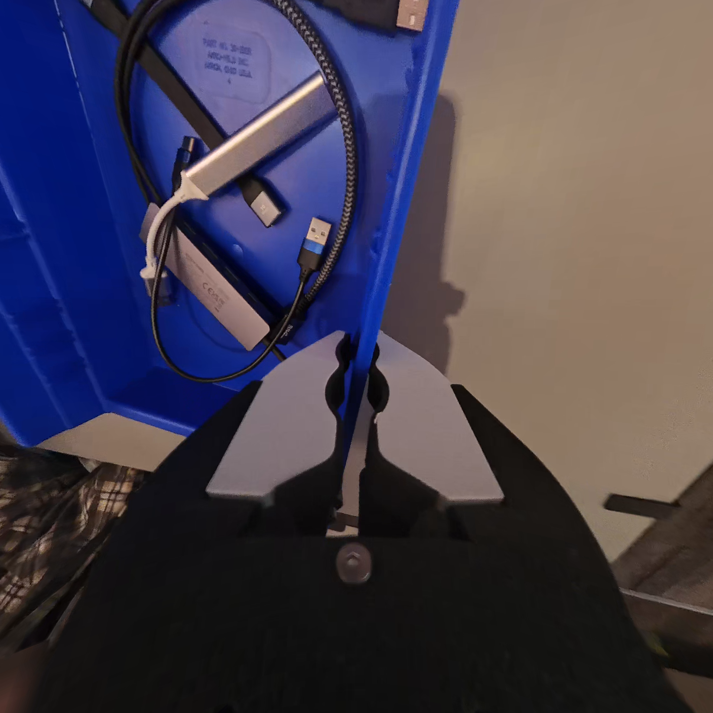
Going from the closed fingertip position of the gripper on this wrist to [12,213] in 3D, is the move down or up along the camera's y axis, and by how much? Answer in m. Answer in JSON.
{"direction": "up", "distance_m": 0.066}

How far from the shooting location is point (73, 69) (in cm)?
16.0

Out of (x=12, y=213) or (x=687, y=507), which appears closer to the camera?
(x=12, y=213)

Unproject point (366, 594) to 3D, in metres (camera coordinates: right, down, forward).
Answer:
(0.001, 0.036, 0.045)

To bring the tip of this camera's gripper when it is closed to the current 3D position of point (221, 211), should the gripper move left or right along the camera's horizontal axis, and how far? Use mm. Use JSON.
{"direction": "left", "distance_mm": 82}

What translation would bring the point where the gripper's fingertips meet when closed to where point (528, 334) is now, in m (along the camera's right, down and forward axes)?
(0.108, -0.004, 0.044)

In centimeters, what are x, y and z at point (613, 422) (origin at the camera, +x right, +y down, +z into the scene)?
(17.8, 4.6, 20.8)

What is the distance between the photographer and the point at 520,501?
63 millimetres

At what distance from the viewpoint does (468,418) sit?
8.3 cm

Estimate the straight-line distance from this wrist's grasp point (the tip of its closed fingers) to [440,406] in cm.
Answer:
6.6

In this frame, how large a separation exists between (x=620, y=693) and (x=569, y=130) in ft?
0.598

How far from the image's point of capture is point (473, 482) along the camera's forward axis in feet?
0.217

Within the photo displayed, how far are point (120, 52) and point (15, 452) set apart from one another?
578 mm

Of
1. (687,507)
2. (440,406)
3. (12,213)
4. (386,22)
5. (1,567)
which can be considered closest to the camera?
(440,406)

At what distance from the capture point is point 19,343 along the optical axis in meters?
0.174

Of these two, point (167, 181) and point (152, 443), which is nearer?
point (167, 181)

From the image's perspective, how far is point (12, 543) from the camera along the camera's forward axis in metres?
0.406

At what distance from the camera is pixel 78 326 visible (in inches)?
7.85

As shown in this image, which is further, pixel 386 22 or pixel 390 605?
pixel 386 22

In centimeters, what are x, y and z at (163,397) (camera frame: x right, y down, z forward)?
(-15.9, 3.4, 24.8)

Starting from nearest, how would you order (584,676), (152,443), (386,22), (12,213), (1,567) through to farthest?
(584,676), (386,22), (12,213), (152,443), (1,567)

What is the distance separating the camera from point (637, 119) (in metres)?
0.126

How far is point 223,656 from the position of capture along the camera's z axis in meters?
0.040

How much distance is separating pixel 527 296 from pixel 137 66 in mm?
241

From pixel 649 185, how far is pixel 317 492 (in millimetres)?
193

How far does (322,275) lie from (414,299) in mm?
61

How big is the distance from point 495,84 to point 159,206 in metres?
0.185
